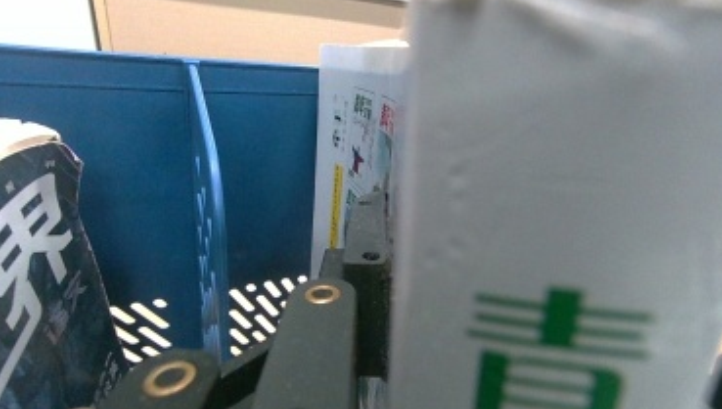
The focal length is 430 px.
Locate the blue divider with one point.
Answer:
(208, 212)

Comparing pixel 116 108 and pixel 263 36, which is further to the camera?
pixel 263 36

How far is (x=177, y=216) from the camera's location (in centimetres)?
20.8

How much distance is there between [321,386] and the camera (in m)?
0.060

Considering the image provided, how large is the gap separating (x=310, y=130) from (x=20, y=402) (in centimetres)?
14.4

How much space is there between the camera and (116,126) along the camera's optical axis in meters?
0.173

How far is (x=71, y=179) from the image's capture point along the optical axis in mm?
146

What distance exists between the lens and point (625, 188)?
0.144 feet

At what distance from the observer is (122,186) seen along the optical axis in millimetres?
189

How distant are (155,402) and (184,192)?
0.503 ft

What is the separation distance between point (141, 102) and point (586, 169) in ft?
0.563

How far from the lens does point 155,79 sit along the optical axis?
16.8 centimetres

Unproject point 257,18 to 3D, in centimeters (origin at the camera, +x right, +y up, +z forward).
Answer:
(-31.7, 57.3, 131.8)

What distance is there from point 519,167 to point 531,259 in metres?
0.011

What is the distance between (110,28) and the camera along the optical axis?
121.5 cm

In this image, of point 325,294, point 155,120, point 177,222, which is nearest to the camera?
point 325,294

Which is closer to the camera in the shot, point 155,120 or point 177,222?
point 155,120

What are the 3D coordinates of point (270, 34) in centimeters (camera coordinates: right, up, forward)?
(-28.3, 54.1, 135.9)
